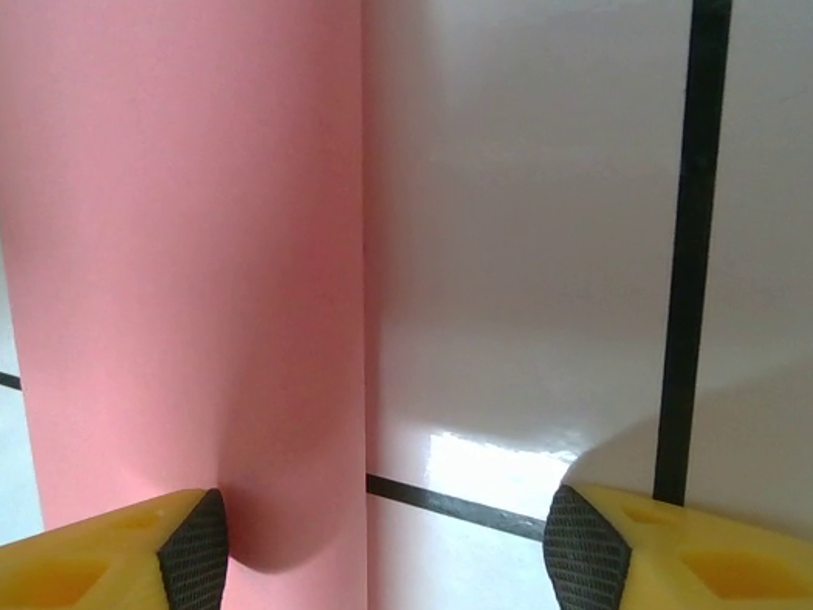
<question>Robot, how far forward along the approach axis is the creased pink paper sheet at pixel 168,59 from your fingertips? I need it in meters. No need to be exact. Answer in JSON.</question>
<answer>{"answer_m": 0.04}</answer>
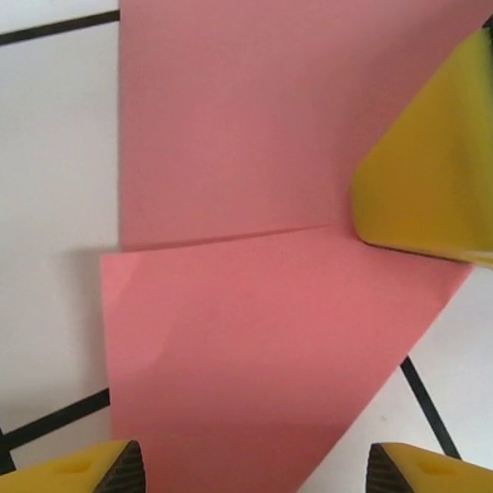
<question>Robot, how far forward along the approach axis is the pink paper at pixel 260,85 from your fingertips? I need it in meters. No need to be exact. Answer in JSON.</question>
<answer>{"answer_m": 0.09}</answer>
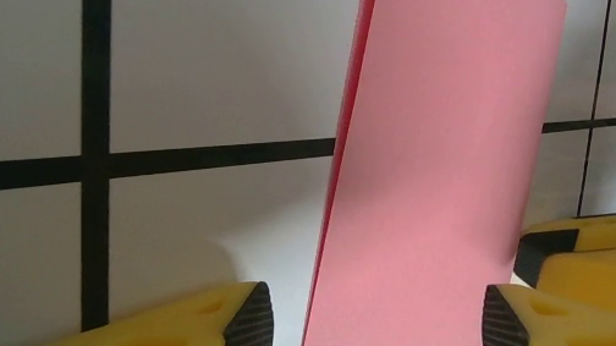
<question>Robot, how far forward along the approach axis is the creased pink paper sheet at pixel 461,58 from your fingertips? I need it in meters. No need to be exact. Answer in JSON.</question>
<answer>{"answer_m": 0.06}</answer>
